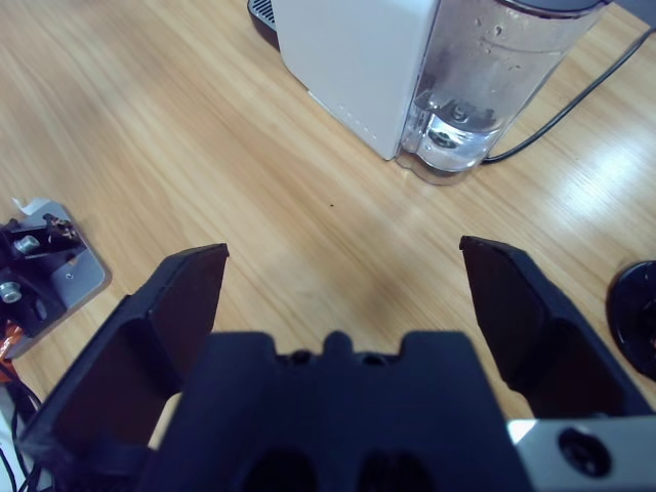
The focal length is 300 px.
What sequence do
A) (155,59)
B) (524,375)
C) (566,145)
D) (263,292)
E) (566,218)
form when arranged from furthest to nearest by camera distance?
(155,59) > (566,145) > (566,218) > (263,292) > (524,375)

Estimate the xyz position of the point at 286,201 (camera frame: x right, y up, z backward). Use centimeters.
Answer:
(-4.9, 5.8, -29.8)

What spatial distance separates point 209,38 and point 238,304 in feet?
1.084

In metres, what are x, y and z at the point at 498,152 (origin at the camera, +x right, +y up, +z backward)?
(0.168, 0.112, -0.314)

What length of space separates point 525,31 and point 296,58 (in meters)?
0.229

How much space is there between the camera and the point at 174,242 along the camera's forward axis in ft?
0.932

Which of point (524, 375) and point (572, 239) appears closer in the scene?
point (524, 375)

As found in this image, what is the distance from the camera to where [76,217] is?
29.2 cm

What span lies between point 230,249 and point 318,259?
0.271ft

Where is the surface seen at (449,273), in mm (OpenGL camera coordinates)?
(102, -11, -275)

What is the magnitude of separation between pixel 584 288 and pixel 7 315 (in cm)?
48.9

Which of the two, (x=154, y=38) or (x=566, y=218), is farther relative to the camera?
(x=154, y=38)

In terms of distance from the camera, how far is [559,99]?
13.13 inches

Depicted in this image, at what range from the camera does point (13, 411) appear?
24.1 centimetres

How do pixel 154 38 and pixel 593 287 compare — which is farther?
pixel 154 38

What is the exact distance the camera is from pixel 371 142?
12.03 inches

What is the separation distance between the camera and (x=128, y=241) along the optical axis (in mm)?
285

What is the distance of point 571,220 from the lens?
0.953 feet

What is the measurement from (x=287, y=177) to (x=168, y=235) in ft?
0.412

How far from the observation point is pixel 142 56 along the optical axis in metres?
0.356

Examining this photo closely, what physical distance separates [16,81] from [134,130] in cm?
19.5

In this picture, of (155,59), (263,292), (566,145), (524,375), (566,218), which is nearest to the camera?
(524,375)

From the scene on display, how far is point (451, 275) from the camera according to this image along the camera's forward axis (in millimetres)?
275
